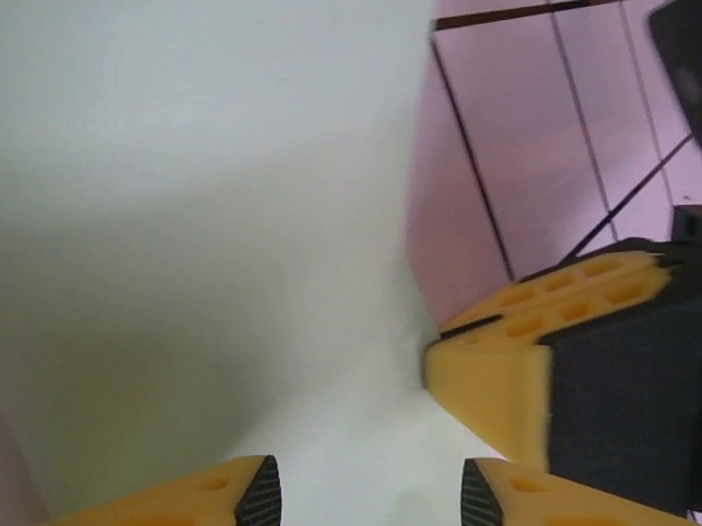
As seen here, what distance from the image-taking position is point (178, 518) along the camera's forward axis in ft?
0.224

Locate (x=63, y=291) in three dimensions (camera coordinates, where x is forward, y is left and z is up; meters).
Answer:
(0.090, 0.049, -0.005)

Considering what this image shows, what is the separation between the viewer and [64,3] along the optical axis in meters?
0.098

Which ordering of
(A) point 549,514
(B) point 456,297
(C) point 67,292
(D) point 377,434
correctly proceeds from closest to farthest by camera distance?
(A) point 549,514, (C) point 67,292, (D) point 377,434, (B) point 456,297

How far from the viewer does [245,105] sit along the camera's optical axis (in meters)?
0.121

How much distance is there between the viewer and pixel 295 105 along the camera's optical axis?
131 mm

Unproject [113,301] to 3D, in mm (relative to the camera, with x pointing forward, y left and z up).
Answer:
(95, 43, -7)

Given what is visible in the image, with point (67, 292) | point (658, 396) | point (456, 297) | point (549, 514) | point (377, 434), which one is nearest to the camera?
point (549, 514)

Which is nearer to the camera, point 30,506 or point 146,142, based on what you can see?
point 30,506

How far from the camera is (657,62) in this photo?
1.113ft

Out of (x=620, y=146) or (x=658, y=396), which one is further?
(x=620, y=146)

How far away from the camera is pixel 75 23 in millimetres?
98

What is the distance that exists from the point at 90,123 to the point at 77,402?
0.162ft

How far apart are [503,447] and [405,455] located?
27mm

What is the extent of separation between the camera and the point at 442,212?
165mm

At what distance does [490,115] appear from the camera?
0.629 ft

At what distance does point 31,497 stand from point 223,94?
85mm

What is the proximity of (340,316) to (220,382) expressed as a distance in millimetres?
36

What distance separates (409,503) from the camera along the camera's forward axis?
138mm

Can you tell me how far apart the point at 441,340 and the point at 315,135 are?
6.5 cm

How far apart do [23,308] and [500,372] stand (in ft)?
0.317

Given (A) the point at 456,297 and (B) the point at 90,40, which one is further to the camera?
(A) the point at 456,297

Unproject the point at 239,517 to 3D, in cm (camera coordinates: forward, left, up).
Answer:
(6.8, 1.5, -3.3)
